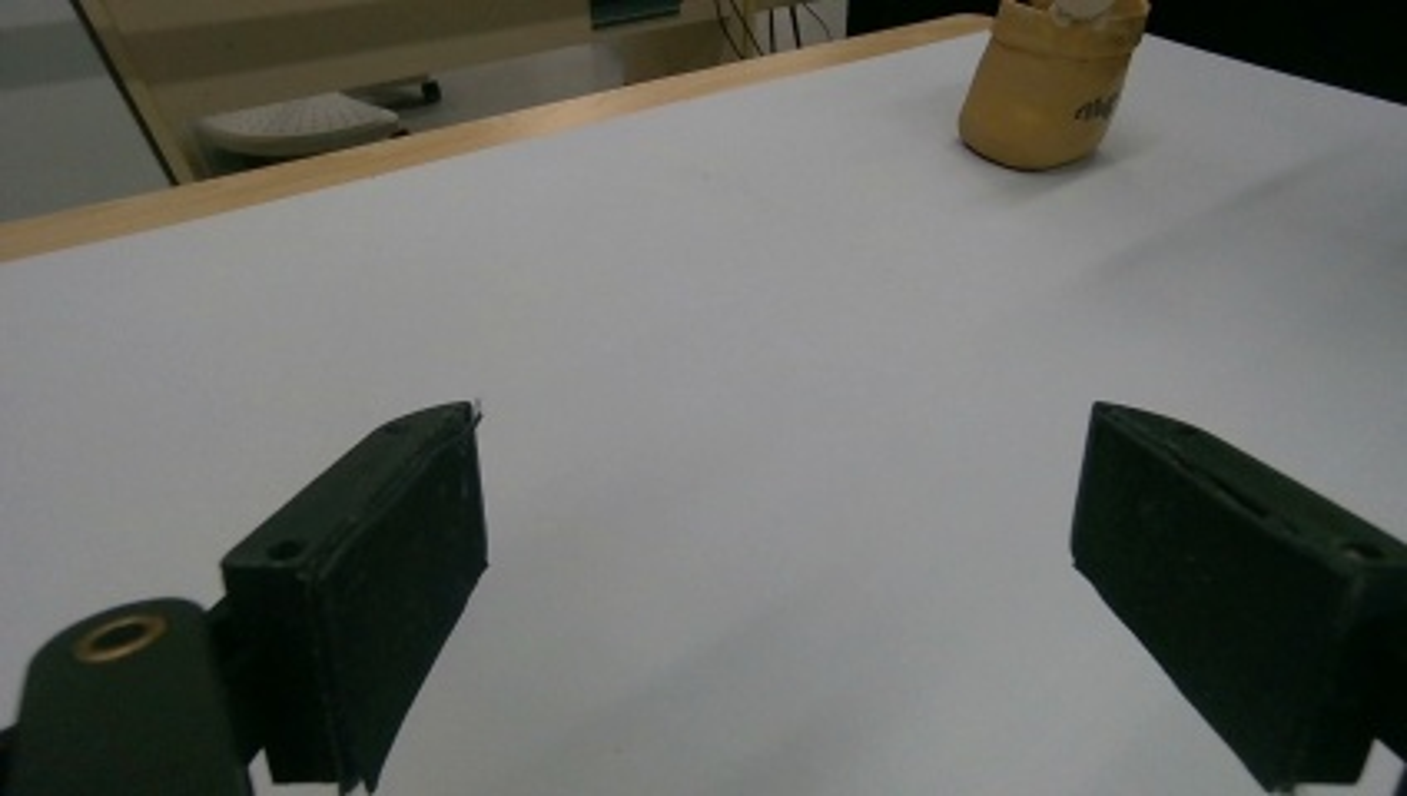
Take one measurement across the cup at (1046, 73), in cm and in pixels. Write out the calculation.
Physical span ≈ 7.5 cm
Edges: (985, 51), (1119, 99)
Apparent span = √((1119 - 985)² + (99 - 51)²) = 142 px
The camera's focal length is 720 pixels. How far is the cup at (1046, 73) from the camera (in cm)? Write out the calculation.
Distance = focal length · physical span / apparent span = 720 · 7.5 / 142 = 38.0 cm
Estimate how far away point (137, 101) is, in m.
1.12
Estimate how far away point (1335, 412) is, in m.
0.26
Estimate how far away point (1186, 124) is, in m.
0.45
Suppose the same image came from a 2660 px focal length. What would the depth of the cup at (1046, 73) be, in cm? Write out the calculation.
Distance = focal length · physical span / apparent span = 2660 · 7.5 / 142 = 140.5 cm
